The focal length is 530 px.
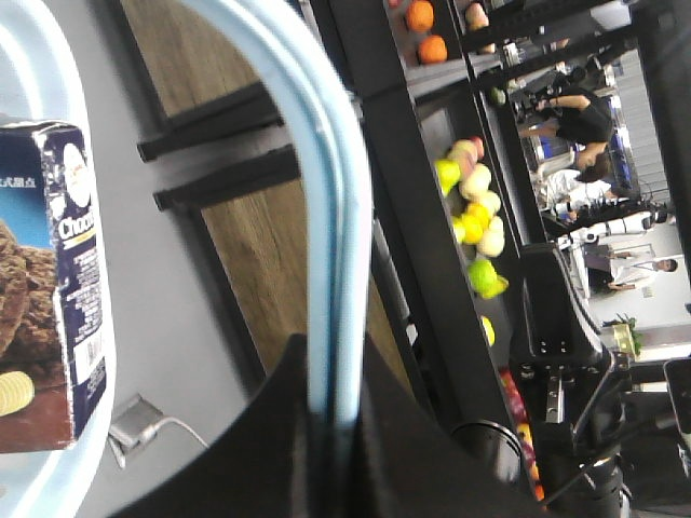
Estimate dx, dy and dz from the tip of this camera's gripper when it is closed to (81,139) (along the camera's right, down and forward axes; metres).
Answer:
(-0.104, -0.070, 0.102)

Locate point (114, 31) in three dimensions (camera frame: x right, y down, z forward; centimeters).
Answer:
(-51.5, -48.6, 127.6)

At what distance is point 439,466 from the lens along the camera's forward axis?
6.9cm

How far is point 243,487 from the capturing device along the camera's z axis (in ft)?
0.206

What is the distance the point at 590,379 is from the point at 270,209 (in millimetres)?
992

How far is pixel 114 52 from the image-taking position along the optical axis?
1.275m

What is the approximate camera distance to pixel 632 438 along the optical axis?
33.6 centimetres

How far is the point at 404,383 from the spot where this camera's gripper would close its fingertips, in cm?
49.5

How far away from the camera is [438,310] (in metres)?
1.049

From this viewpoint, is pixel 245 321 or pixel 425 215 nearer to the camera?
pixel 425 215

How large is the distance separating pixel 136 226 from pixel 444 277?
0.724m

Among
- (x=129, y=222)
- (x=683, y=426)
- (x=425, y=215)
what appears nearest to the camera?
(x=683, y=426)

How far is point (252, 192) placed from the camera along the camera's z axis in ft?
4.027

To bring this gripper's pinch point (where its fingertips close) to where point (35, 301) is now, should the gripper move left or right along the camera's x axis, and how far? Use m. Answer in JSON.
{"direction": "left", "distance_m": 0.121}

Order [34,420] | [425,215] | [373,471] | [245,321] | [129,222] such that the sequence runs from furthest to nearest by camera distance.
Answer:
[245,321] > [129,222] > [425,215] > [34,420] > [373,471]

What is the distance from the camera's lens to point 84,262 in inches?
9.32

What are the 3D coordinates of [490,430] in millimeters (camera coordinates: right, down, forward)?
(119, 145, 402)

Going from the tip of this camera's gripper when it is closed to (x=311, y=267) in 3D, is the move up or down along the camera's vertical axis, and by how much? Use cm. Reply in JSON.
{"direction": "up", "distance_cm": 2.5}

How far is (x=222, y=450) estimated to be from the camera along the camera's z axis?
2.83 inches

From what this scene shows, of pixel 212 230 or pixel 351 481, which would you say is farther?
pixel 212 230

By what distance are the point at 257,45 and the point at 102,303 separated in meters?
0.203

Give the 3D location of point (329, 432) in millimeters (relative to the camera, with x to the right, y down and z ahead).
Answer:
(0, 32, 88)

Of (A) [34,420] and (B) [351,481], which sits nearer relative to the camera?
(B) [351,481]

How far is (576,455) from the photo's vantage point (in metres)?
0.343

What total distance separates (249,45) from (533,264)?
29.0cm

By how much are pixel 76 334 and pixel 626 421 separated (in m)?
0.324
